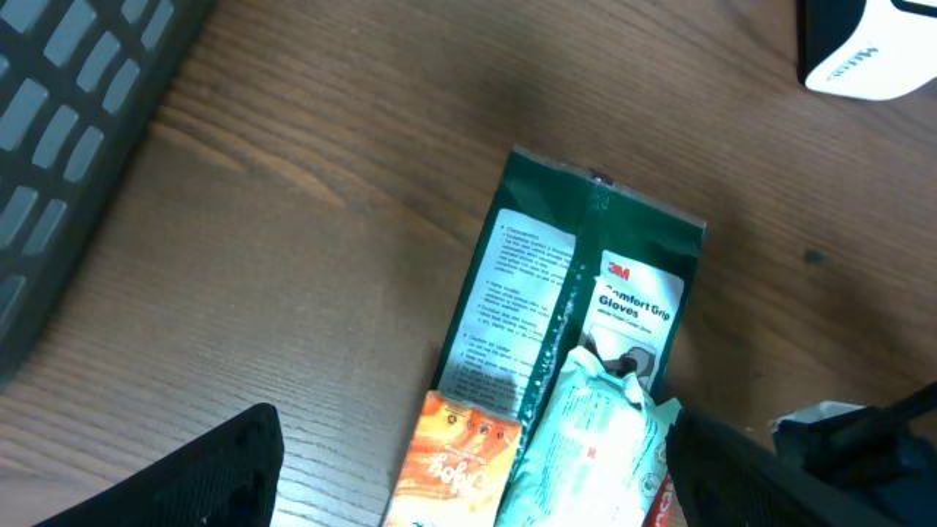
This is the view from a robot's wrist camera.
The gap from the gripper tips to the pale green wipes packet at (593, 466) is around 17.8 cm.
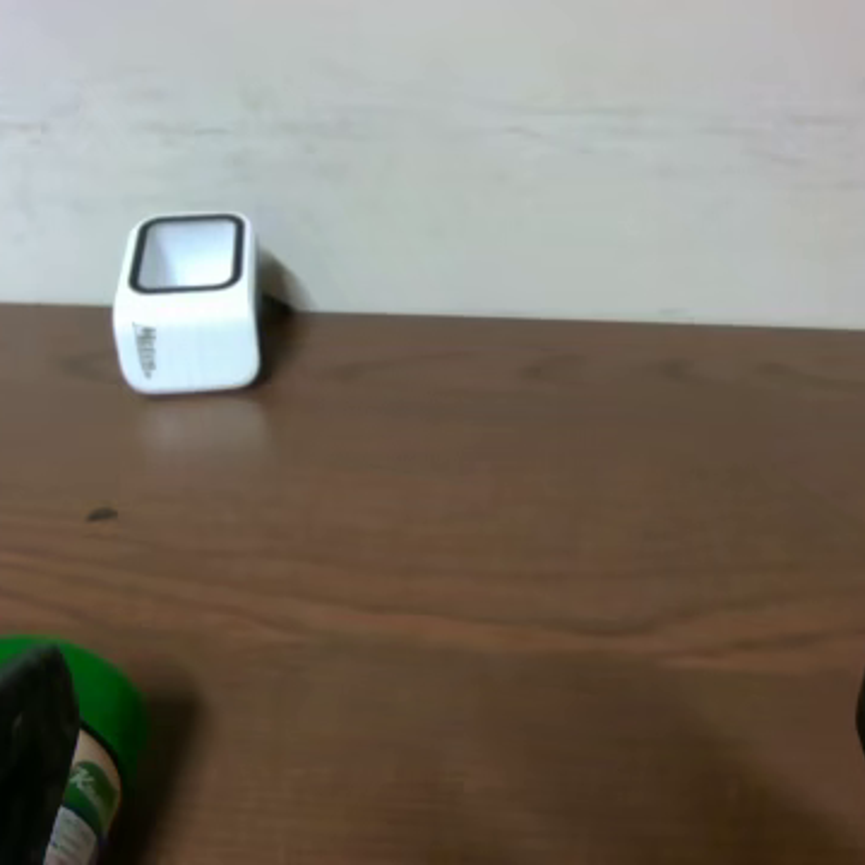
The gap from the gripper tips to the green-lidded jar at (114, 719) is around 18.5 cm.
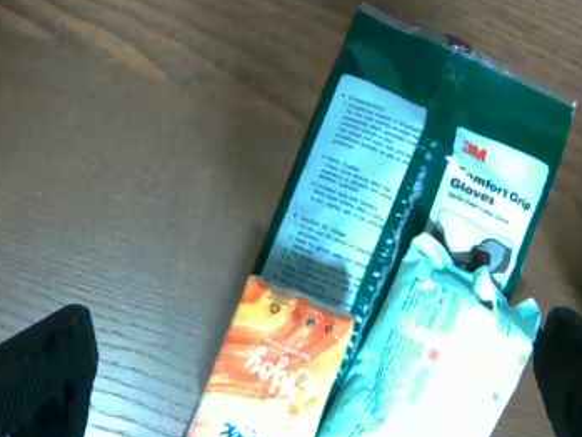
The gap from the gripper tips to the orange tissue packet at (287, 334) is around 14.9 cm.
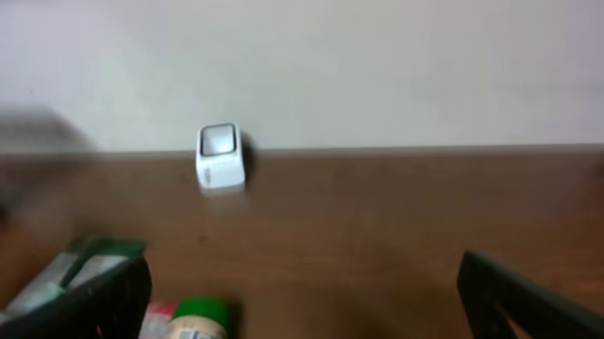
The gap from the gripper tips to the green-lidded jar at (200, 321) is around 27.3 cm.
